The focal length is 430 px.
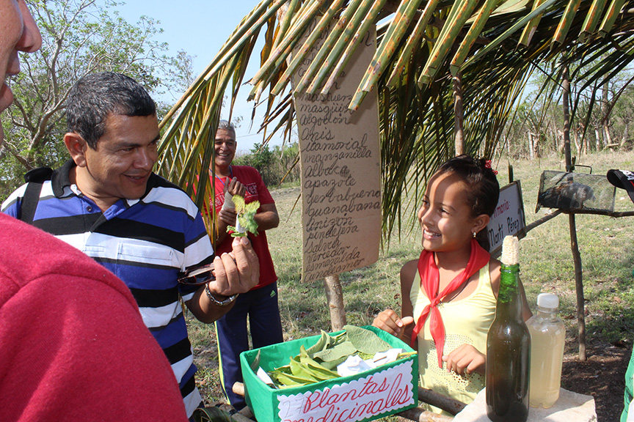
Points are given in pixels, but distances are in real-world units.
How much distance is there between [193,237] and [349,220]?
0.55 meters

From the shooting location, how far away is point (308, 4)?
4.03 ft

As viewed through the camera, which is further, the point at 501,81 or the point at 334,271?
the point at 501,81

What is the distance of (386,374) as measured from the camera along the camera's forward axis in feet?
3.75

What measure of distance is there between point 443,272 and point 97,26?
53.5 ft

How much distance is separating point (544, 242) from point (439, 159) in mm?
4611

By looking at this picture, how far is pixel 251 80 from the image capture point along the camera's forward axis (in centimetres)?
112

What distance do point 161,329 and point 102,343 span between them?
1.04 meters

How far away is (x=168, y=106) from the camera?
1897 cm

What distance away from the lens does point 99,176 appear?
1370 millimetres

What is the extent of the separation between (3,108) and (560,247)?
6.50 m

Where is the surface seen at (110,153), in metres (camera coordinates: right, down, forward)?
(-0.65, -0.18, 1.35)

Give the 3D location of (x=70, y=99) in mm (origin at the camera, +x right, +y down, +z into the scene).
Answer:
(-800, -363, 1395)

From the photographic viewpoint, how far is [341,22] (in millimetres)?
1075

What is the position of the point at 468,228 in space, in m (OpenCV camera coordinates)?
(0.57, 0.07, 1.63)

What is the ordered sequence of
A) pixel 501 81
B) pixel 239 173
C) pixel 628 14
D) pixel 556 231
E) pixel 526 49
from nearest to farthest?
pixel 628 14 < pixel 526 49 < pixel 501 81 < pixel 239 173 < pixel 556 231

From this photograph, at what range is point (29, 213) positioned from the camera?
135cm

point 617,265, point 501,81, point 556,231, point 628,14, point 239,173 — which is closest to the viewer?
point 628,14

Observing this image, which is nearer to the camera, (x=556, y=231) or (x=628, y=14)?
(x=628, y=14)

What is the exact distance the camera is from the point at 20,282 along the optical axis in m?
0.38

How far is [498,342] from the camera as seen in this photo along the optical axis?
99 cm

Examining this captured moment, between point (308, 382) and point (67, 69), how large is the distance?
16.4 meters

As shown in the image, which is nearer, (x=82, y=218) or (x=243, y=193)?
(x=82, y=218)
